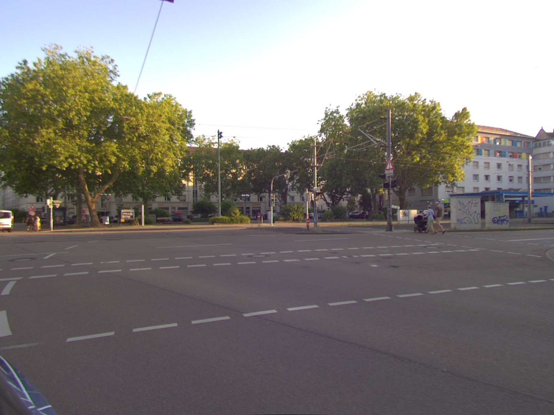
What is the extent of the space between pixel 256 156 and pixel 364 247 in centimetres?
6542

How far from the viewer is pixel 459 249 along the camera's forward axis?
42.9ft

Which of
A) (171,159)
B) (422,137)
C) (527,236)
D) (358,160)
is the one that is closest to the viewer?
(527,236)

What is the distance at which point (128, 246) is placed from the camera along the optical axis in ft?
51.8

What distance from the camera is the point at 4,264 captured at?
416 inches

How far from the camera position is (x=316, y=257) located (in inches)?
430

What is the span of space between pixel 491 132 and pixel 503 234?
226 ft

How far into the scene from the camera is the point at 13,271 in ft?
30.9

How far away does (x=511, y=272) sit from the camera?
8.30 m

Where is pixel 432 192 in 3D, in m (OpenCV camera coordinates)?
(32.96, -3.09, 71.89)

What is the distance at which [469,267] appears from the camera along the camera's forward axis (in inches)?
356

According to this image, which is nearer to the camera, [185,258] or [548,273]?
[548,273]

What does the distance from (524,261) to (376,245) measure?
5511mm

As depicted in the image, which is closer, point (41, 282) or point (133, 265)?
point (41, 282)

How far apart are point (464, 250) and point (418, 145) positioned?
48.2 m

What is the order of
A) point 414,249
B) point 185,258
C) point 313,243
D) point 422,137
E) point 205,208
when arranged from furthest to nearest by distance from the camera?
point 205,208 > point 422,137 > point 313,243 > point 414,249 > point 185,258

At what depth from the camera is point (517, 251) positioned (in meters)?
12.4

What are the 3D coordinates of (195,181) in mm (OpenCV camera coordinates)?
(-17848, -5525, 76726)

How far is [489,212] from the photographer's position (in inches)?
895

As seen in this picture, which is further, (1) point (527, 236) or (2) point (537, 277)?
(1) point (527, 236)

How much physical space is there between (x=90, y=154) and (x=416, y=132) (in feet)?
133

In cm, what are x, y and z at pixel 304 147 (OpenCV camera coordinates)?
(598, -1253, 7421)

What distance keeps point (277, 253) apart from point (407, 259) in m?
4.37
